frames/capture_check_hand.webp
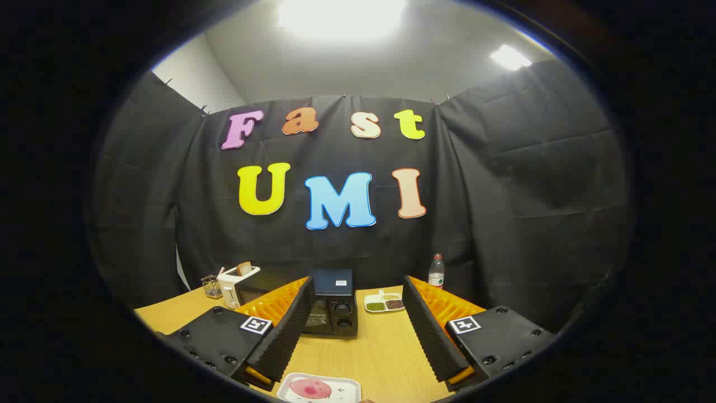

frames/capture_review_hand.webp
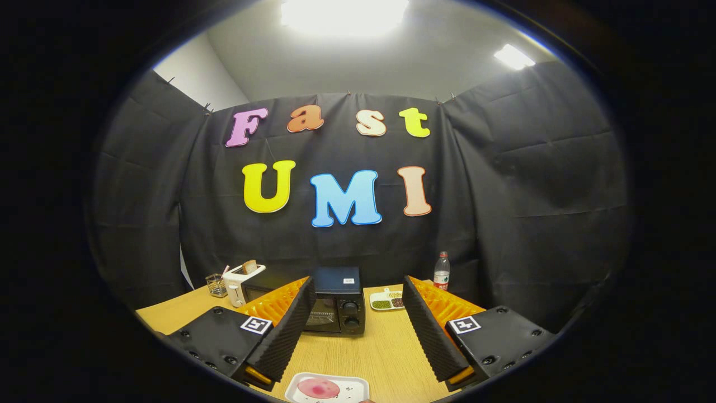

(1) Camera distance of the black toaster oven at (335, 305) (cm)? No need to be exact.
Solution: 39 centimetres
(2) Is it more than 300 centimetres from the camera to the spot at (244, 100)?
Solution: no
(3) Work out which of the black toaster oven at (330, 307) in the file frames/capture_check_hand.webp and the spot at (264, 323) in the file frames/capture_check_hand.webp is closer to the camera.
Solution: the spot at (264, 323) in the file frames/capture_check_hand.webp
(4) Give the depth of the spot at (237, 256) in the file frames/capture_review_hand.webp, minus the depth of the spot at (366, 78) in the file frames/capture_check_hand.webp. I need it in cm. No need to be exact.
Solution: -73 centimetres
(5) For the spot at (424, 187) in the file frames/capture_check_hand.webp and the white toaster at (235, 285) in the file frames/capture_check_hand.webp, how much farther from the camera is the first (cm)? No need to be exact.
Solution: 63 centimetres
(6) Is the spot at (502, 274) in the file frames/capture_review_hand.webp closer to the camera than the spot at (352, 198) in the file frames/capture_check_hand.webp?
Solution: yes
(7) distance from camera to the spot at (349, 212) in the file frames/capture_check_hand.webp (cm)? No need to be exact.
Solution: 93 centimetres
